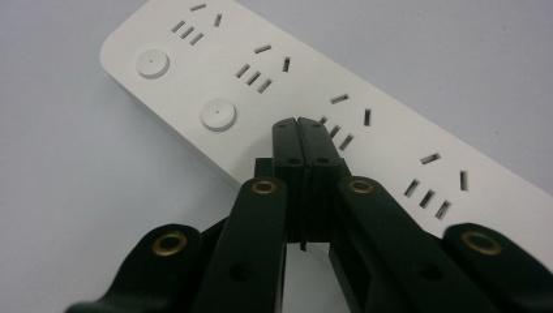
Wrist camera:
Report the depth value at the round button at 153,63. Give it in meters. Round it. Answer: 0.13 meters
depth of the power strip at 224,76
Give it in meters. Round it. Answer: 0.12 meters
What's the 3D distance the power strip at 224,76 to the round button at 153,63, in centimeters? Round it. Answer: 3 centimeters
